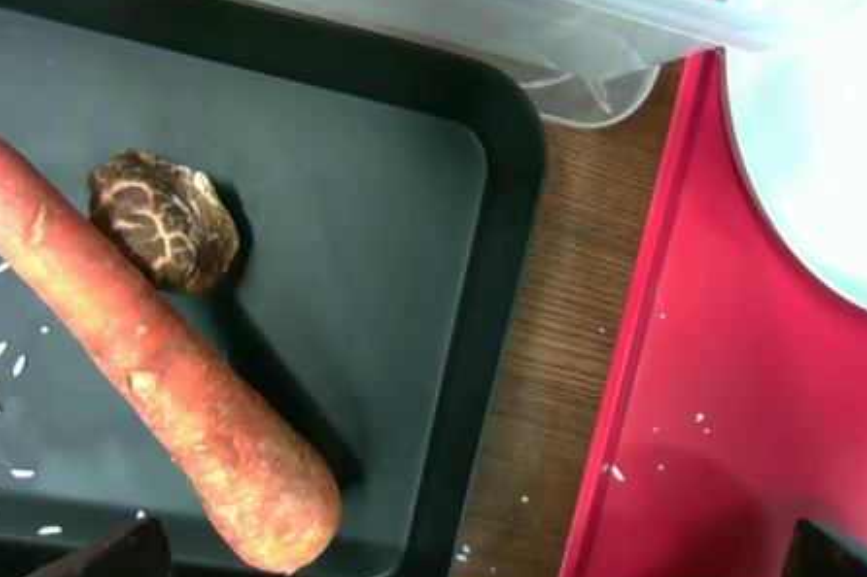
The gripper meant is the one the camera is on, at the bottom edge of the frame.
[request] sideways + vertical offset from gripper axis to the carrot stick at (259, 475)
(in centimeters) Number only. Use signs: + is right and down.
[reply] -6.3, 4.4
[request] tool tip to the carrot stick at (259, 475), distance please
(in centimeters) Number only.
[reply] 10.4
